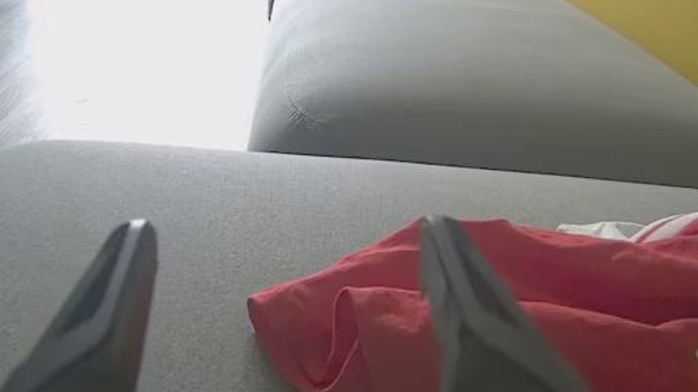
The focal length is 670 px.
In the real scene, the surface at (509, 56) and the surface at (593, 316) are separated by 589 mm, point to point.
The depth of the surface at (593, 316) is 285 mm.
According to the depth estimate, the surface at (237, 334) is 314 mm from the camera.
